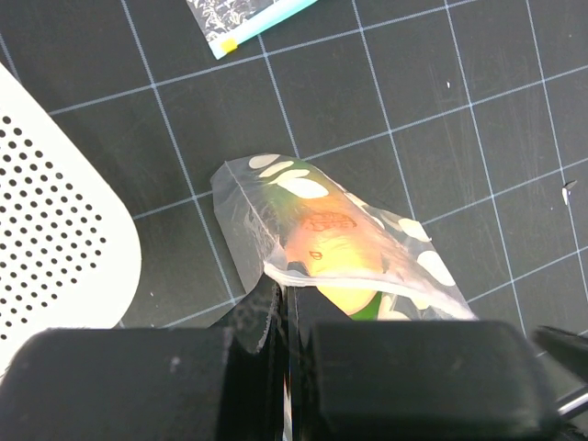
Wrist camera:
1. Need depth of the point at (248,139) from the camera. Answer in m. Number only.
0.351
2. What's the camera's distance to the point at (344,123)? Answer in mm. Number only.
371
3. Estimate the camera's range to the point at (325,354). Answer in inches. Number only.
1.3
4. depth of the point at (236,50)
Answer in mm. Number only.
341
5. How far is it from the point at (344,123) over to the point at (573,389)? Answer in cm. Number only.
46.5
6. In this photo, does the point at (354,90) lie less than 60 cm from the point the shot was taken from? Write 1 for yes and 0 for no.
1
